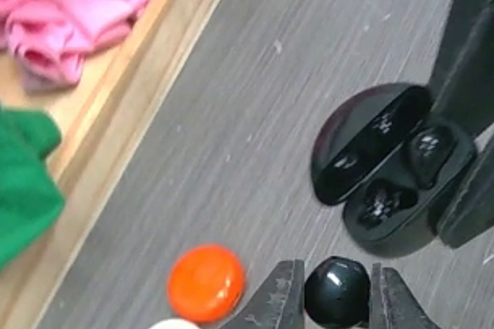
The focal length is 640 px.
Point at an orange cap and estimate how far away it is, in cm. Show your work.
Location: (204, 282)
Edge pixels: (205, 245), (205, 323)
Size in pixels = 323 - 245 = 78 px
True size ~ 5.0 cm
Distance = focal length * true size / size in pixels = 640 * 5.0 / 78 = 41.0 cm
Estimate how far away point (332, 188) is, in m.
0.19
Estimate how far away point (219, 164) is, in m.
0.46
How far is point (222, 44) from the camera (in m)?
0.52
